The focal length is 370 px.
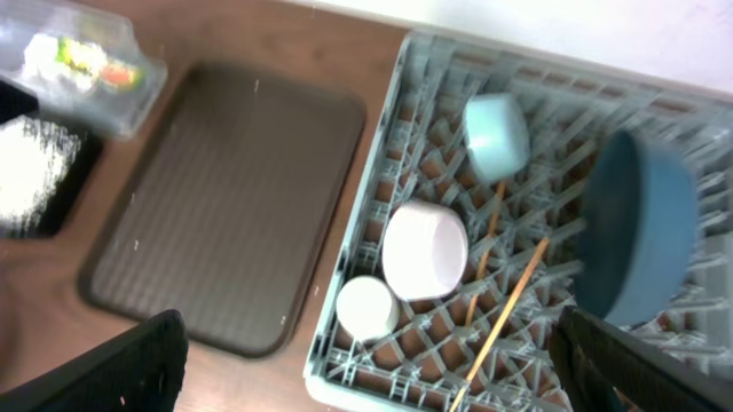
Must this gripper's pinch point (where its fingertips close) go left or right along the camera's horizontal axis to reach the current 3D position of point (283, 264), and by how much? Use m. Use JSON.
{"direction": "left", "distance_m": 0.108}

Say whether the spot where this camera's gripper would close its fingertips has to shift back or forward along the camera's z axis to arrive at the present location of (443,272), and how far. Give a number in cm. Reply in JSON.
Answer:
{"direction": "forward", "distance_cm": 32.4}

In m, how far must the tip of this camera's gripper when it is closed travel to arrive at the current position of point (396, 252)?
0.319

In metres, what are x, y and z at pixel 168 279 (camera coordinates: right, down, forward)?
(-0.261, 0.102, 0.498)

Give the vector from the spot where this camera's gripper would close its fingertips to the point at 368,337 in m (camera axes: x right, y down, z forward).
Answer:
(0.006, 0.113, 0.318)

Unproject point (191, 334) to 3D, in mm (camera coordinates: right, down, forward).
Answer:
(-221, 168, 477)

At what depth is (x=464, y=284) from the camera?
50.2 centimetres

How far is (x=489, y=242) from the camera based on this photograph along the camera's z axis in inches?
19.42

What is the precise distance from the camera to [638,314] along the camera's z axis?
316mm

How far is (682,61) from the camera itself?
0.585 metres

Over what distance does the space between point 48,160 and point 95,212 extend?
0.383 ft

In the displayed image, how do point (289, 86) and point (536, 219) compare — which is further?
point (289, 86)

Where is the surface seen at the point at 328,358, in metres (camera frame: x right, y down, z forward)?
(-0.043, 0.190, 0.456)

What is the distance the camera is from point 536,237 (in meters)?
0.521

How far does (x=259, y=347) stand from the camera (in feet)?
1.555

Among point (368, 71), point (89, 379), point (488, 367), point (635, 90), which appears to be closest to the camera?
point (89, 379)

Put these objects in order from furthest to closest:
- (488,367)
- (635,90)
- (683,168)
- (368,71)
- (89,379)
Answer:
(368,71) → (635,90) → (488,367) → (683,168) → (89,379)

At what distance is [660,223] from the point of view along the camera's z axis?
0.292m

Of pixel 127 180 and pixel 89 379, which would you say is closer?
pixel 89 379

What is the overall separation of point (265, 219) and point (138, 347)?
1.512 feet

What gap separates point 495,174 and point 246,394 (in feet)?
1.366

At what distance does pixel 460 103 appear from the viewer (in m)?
0.577

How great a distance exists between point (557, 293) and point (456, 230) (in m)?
0.185

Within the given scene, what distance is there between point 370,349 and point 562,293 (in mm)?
268

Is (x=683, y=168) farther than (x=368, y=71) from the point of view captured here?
No

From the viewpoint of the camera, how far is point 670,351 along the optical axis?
18.15 inches

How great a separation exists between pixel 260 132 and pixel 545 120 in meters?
0.439
